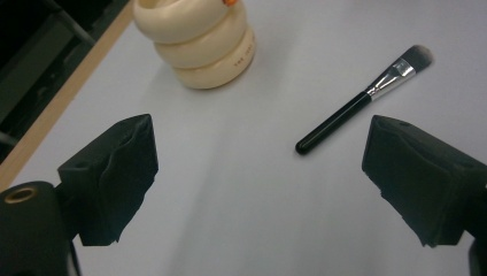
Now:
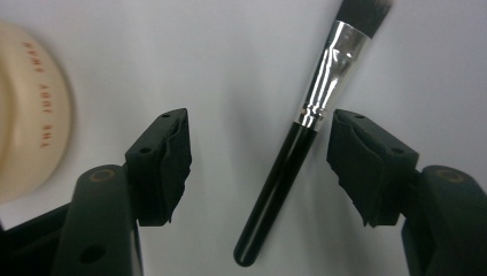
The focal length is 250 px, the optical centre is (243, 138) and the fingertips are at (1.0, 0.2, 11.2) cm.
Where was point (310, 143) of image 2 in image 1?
[363, 106]
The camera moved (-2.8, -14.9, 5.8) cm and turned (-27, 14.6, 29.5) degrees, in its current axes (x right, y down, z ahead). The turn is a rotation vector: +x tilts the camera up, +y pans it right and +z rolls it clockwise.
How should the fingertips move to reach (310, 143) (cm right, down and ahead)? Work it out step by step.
Same point in image 1: (363, 106)
Lens distortion: small
Without the rotation = (363, 106) rotated by (27, -14.6, -29.5) degrees = (244, -72)
Shift in y = -72 − 143 = -215 px
Pixels from centre = -72 − 138 = -210 px
Depth = (focal length × move down − pixels from centre × move ahead) / shift = (250 × (-14.9) − (-210) × 5.8) / (-215) = (-3725 − (-1218)) / (-215) = -2507 / (-215) = 11.7 cm
Right of the camera = (x − centre x) × depth / focal length = (310 − 243) × 11.7 / 250 = 3.1 cm
Down from the camera = (y − centre y) × depth / focal length = (143 − 138) × 11.7 / 250 = 0.2 cm
From the fingertips = (right, down, depth) − fingertips = (3.1, 0.2, 11.7) − (1.0, 0.2, 11.2) = (2.1, 0.0, 0.5) cm
Between the fingers? maybe
